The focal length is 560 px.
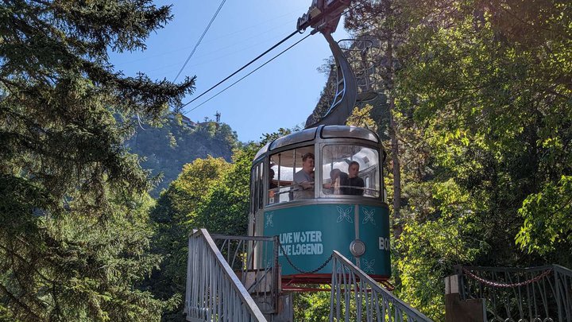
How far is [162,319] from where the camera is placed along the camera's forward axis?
4069 centimetres

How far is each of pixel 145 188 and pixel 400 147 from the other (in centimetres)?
1534

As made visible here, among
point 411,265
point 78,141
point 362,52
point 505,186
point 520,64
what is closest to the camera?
point 520,64

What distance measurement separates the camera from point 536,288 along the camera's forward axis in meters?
13.5

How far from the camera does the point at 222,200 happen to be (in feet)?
125

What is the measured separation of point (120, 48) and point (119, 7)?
3.02 feet

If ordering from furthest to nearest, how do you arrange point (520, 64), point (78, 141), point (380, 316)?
point (78, 141) → point (520, 64) → point (380, 316)

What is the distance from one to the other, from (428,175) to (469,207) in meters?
26.3

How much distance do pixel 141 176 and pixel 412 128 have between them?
15.7 meters

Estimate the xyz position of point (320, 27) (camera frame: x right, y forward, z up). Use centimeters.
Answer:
(87, 1402, 335)

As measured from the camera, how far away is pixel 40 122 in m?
11.9

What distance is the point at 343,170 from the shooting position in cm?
1025

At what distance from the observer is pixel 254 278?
380 inches

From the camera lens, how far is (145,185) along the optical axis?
11.6m

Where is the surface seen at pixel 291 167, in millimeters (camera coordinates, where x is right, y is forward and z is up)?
(115, 10805, -123)

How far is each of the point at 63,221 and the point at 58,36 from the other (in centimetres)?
403

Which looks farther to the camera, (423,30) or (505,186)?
(505,186)

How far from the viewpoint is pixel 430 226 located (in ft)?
53.1

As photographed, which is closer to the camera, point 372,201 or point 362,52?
point 372,201

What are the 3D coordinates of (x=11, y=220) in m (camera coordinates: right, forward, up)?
(-4.29, 8.73, -0.93)

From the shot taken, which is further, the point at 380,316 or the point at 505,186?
the point at 505,186

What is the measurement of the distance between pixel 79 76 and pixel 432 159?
18131 millimetres

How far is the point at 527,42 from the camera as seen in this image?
899cm
